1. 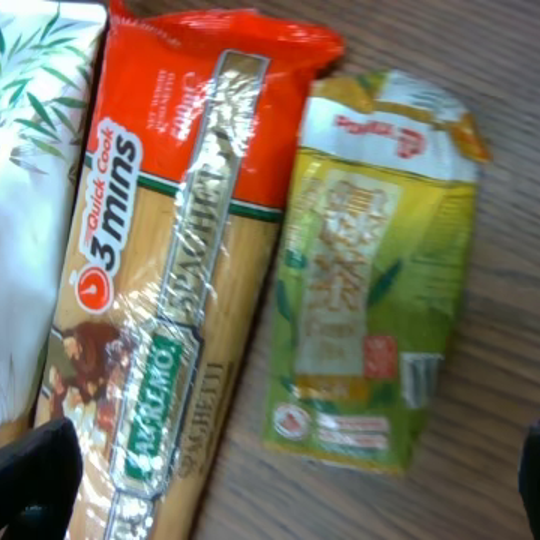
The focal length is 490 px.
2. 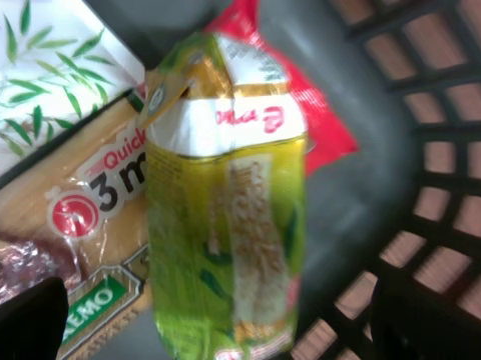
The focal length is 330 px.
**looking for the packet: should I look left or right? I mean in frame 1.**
right

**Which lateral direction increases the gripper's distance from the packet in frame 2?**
right

